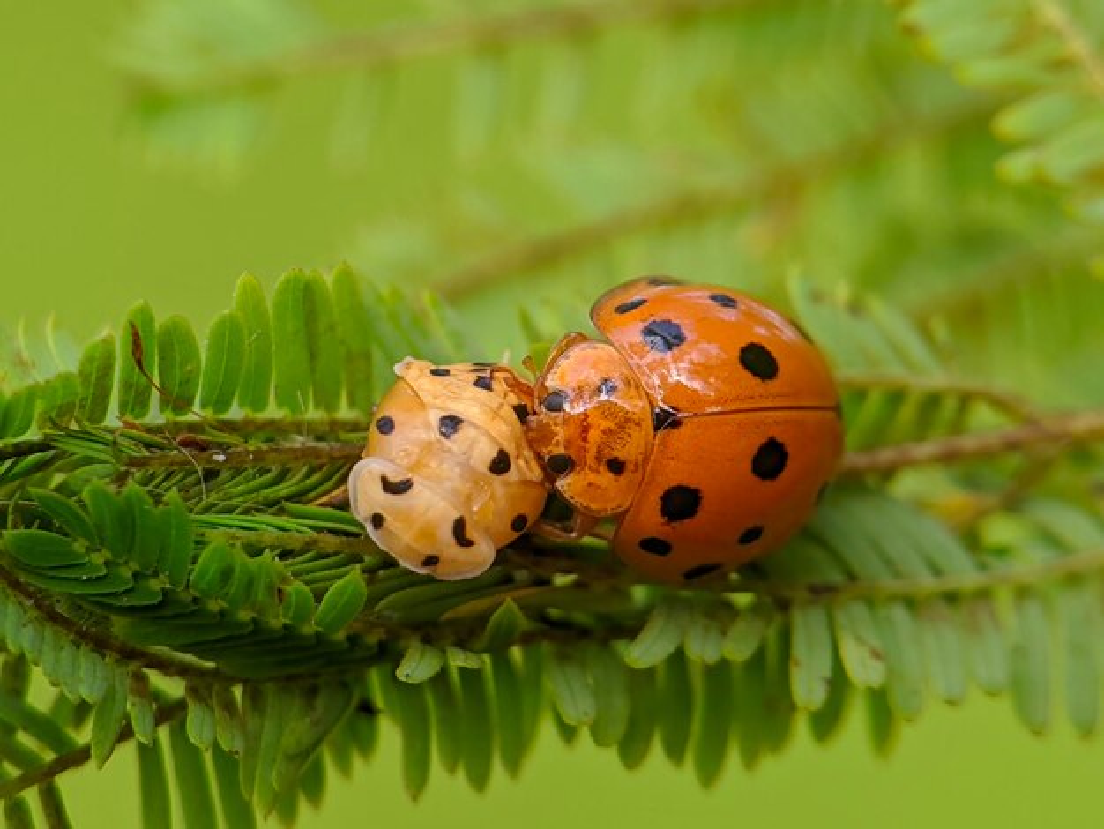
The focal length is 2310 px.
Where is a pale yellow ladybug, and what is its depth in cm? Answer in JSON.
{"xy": [448, 468], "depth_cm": 5.0}
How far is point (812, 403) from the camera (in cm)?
5.3
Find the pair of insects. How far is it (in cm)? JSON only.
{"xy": [611, 441], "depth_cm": 5.2}
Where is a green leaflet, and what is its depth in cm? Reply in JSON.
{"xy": [353, 339], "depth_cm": 5.1}
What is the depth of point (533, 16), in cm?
7.3
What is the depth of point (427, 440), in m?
0.05
